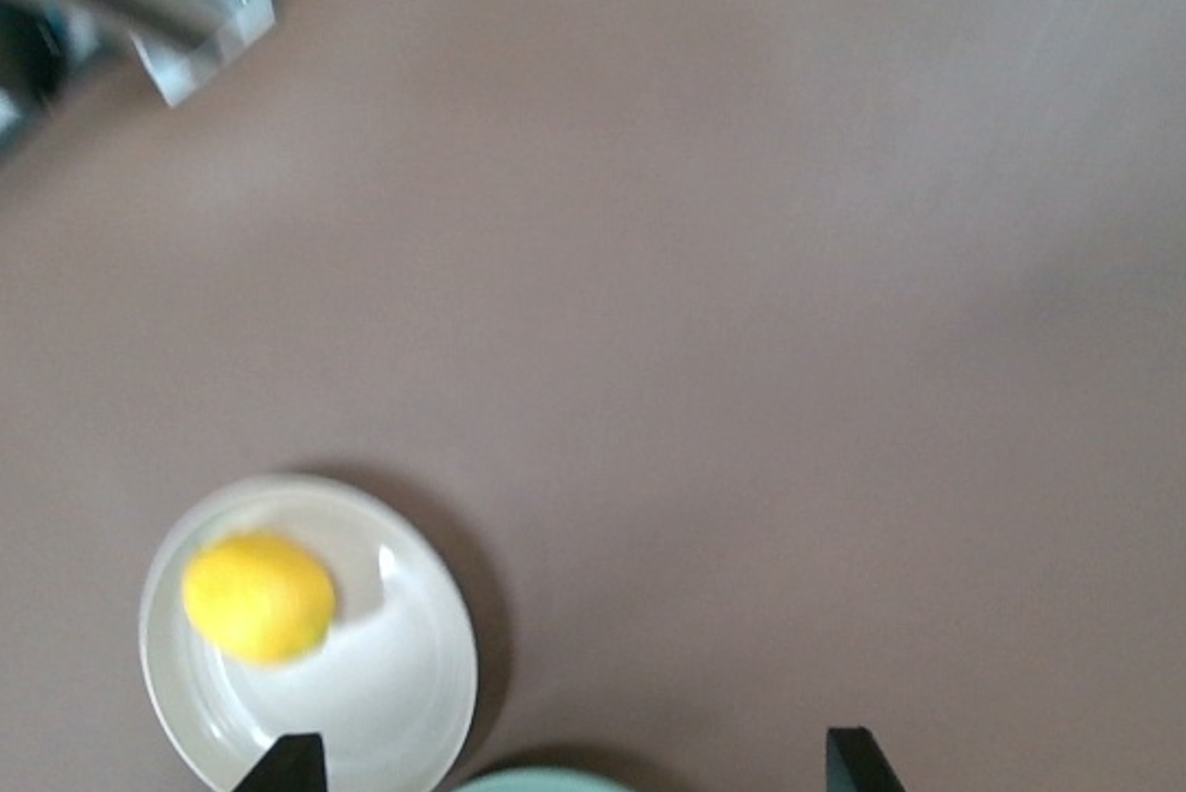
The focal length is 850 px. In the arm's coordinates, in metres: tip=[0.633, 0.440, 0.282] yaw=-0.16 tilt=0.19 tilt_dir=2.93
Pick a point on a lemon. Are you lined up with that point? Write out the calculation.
Lemon: at (257, 595)
Going straight down, the gripper lands at: (711, 488)
Offset right in the image ≈ -0.226 m
Offset up in the image ≈ -0.052 m
Image right, in the arm's axes = (cos(yaw), sin(yaw)) = (cos(-0.16), sin(-0.16)) = (0.987, -0.159)
Image up, in the arm's axes = (-sin(yaw), cos(yaw)) = (0.159, 0.987)
Move = offset right · image right + offset up · image up = -0.226 · (0.987, -0.159) + (-0.052) · (0.159, 0.987) = (-0.231, -0.015) m
Goal = tip + move = (0.633, 0.440) + (-0.231, -0.015) = (0.402, 0.425) m
Distance to move = √((-0.231)² + (-0.015)²) = 0.231 m
Lined up (within 0.02 m)? 0.231 ≥ 0.02, so no
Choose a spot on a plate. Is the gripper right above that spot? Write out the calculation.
Plate: at (389, 689)
Going straight down, the gripper lands at: (711, 488)
Offset right in the image ≈ -0.175 m
Offset up in the image ≈ -0.113 m
Image right, in the arm's axes = (cos(yaw), sin(yaw)) = (cos(-0.16), sin(-0.16)) = (0.987, -0.159)
Image up, in the arm's axes = (-sin(yaw), cos(yaw)) = (0.159, 0.987)
Move = offset right · image right + offset up · image up = -0.175 · (0.987, -0.159) + (-0.113) · (0.159, 0.987) = (-0.191, -0.084) m
Goal = tip + move = (0.633, 0.440) + (-0.191, -0.084) = (0.442, 0.356) m
Distance to move = √((-0.191)² + (-0.084)²) = 0.209 m
Lined up (within 0.02 m)? 0.209 ≥ 0.02, so no
